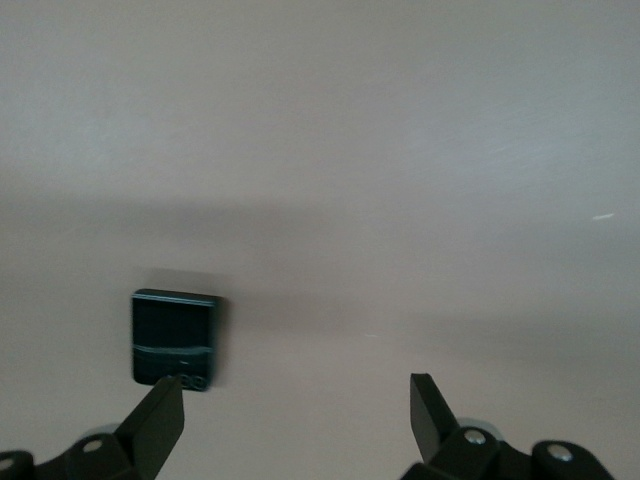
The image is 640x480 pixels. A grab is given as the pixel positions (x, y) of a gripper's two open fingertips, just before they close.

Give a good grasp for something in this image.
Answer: [[128, 332], [228, 345]]

